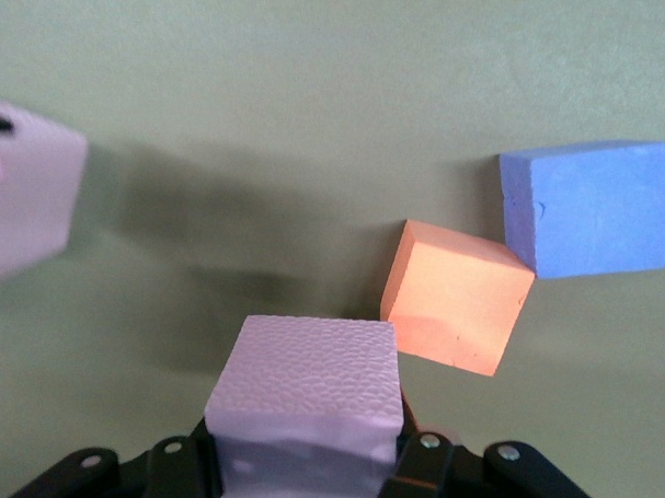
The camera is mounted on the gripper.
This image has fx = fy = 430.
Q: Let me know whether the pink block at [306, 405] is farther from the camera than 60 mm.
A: yep
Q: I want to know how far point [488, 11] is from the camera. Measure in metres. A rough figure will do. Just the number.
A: 0.23
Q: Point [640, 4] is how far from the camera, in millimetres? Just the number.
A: 216
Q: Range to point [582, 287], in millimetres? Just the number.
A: 258
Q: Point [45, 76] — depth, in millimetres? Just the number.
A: 263
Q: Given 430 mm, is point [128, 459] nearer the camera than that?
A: yep
